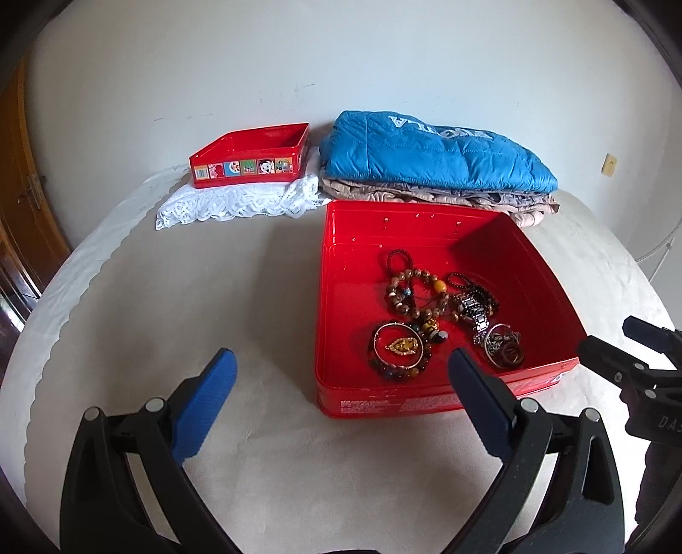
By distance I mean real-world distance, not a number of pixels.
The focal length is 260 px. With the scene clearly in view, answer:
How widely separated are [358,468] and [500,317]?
0.224m

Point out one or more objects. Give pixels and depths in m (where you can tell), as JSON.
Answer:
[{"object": "gold pendant", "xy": [400, 345], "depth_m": 0.240}, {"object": "metal watch", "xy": [473, 313], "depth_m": 0.253}, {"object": "smaller red tin", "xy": [252, 160], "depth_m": 0.429}, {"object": "white lace cloth", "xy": [238, 202]}, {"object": "wooden bead bracelet", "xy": [416, 289]}, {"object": "red tray", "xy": [366, 221], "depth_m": 0.328}]

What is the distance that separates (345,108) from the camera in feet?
1.860

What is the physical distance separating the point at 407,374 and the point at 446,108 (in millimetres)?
668

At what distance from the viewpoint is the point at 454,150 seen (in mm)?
398

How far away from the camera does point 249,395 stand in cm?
20.2

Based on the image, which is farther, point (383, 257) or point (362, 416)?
point (383, 257)

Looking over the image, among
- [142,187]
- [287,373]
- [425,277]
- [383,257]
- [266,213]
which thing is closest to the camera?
[287,373]

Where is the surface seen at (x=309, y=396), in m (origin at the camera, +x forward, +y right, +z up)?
(0.206, -0.028, -0.098)

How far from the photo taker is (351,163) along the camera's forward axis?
1.306ft

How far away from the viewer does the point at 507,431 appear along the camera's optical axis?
0.057 meters

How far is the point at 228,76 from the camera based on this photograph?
482mm

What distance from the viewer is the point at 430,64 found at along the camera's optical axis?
465mm

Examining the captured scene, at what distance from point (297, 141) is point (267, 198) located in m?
0.304

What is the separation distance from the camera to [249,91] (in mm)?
520

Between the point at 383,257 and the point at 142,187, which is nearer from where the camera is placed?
the point at 383,257

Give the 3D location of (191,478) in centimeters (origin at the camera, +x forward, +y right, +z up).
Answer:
(14.0, -12.3, -16.1)

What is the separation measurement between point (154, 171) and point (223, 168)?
0.464 meters
